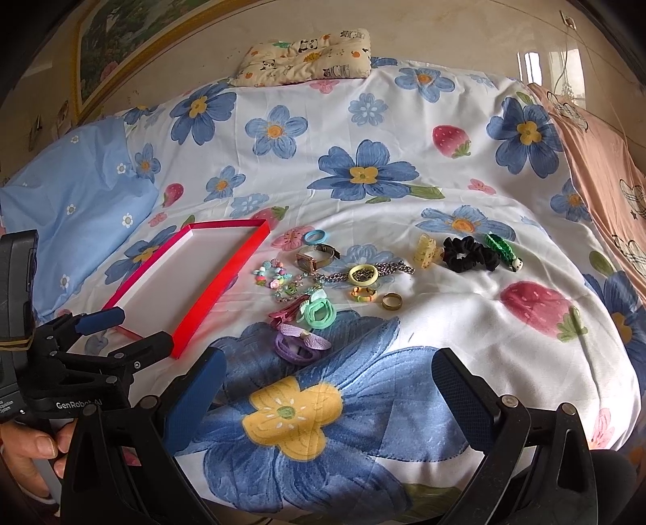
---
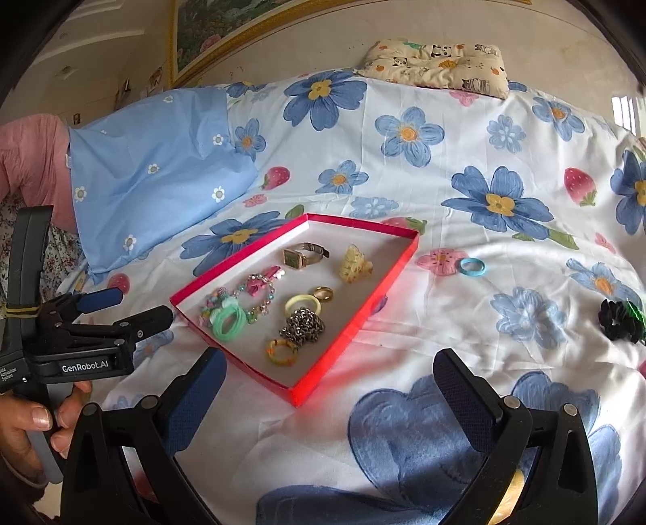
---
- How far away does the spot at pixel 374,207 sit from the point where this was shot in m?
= 0.549
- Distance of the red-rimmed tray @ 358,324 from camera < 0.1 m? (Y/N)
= N
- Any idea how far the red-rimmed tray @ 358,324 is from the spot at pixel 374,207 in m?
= 0.393
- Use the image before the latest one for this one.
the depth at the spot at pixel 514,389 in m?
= 0.152
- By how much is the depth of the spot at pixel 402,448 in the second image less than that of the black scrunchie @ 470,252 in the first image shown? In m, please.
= 0.171
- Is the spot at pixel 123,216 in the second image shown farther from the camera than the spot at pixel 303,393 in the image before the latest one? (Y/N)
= Y
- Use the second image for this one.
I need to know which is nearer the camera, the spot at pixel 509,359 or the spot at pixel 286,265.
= spot at pixel 509,359
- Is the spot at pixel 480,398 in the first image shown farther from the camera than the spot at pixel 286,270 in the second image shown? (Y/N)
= N
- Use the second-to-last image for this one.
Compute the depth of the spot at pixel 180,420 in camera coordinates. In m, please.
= 0.063
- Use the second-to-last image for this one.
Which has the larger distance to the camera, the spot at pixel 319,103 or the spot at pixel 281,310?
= spot at pixel 319,103
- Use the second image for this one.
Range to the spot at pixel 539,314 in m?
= 0.211
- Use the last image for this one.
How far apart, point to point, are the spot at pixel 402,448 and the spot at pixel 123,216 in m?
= 0.812
